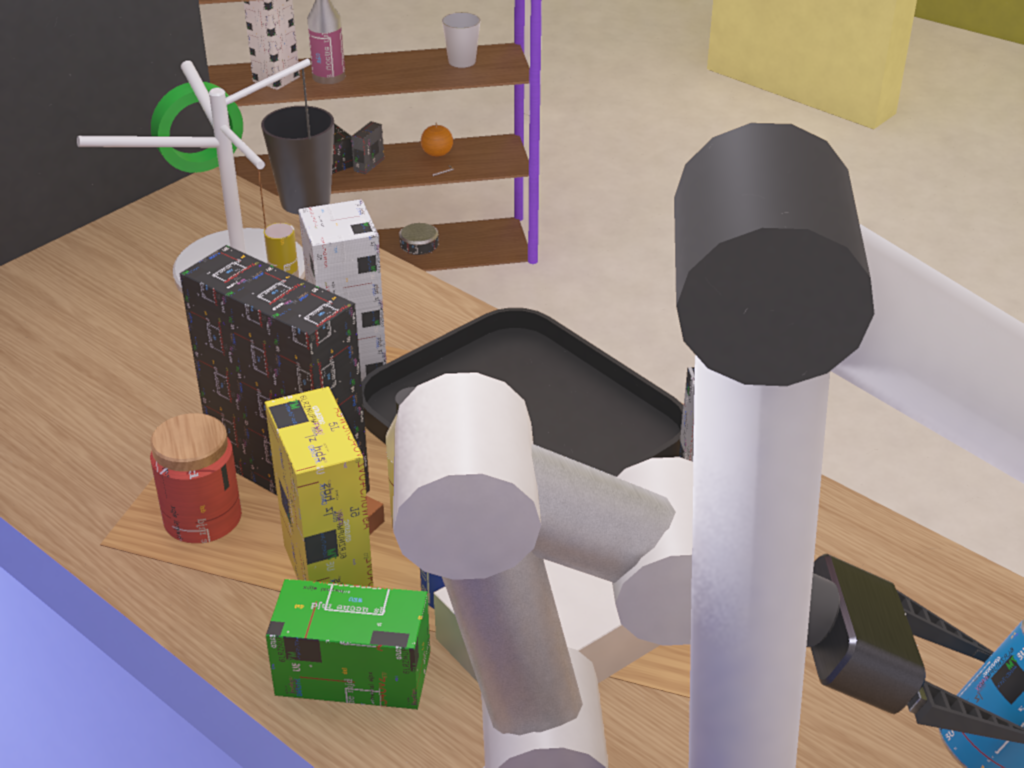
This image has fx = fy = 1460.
Of the box @ 320,489 and the battery @ 281,247, the one with the larger depth is the battery.
Checking the spot at pixel 352,626 against the spot at pixel 516,427, the one with less depth is the spot at pixel 516,427.
Of the spot at pixel 449,336 and the spot at pixel 770,200, the camera is closer to the spot at pixel 770,200.
The extra depth of the spot at pixel 175,368 over the spot at pixel 338,638 is 40 centimetres.
A straight line from the battery @ 281,247 to the spot at pixel 516,427 would be 75 centimetres long.
